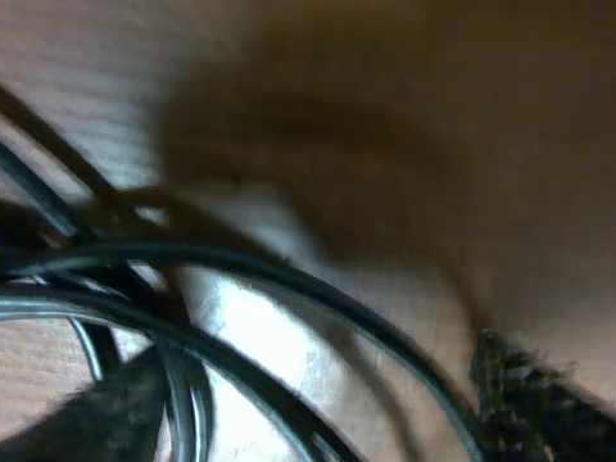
Estimate, in the real 3D scene, the distance from the spot at pixel (95, 105) to the spot at pixel (448, 263). -> around 2.9 in
From this vantage point, how far off is the spot at pixel (208, 216)? -> around 3.2 in
What's the z-distance of the spot at pixel (258, 21) from the camera? -> around 2.7 in
Estimate the camera's range to the spot at pixel (95, 105). -> around 2.9 in
Say the depth of the spot at pixel (375, 130). -> around 3.0 in
Give me the range from the camera to the spot at pixel (448, 263). -> around 3.4 in
The spot at pixel (476, 111) is how far from the camera? -> around 2.9 in
